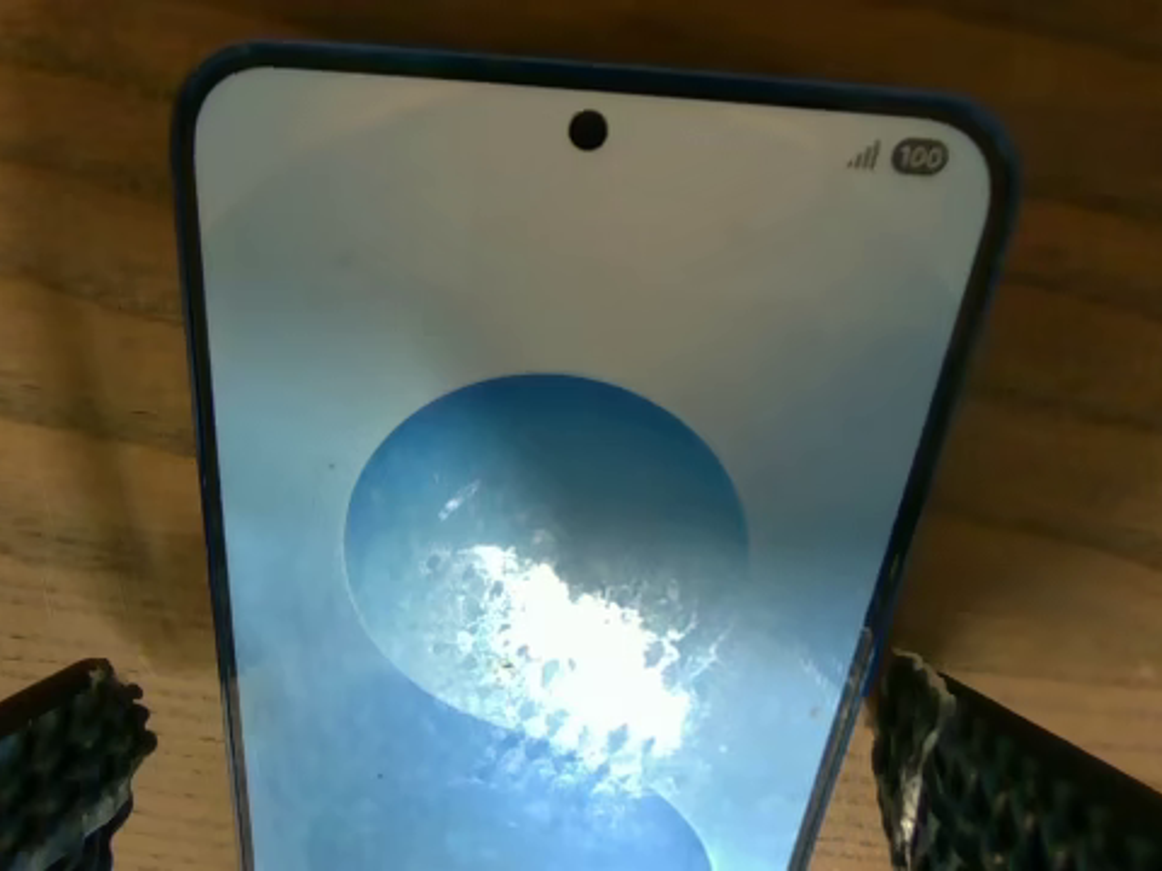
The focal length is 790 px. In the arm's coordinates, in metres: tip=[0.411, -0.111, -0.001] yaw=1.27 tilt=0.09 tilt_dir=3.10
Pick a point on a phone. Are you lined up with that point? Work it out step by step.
Phone: pixel (577, 436)
Going straight down, the gripper lands at: (504, 714)
Offset right in the picture ~ 0.007 m
Offset up in the picture ~ 0.037 m
Picture right, in the arm's axes = (cos(yaw), sin(yaw)) = (cos(1.27), sin(1.27)) = (0.296, 0.955)
Picture up, in the arm's axes = (-sin(yaw), cos(yaw)) = (-0.955, 0.296)
Move = offset right * picture right + offset up * picture up = 0.007 * (0.296, 0.955) + 0.037 * (-0.955, 0.296) = (-0.033, 0.018) m
Goal = tip + move = (0.411, -0.111) + (-0.033, 0.018) = (0.378, -0.093) m
Distance to move = sqrt((-0.033)**2 + 0.018**2) = 0.038 m
Lined up (within 0.02 m)? 0.038 >= 0.02, so no
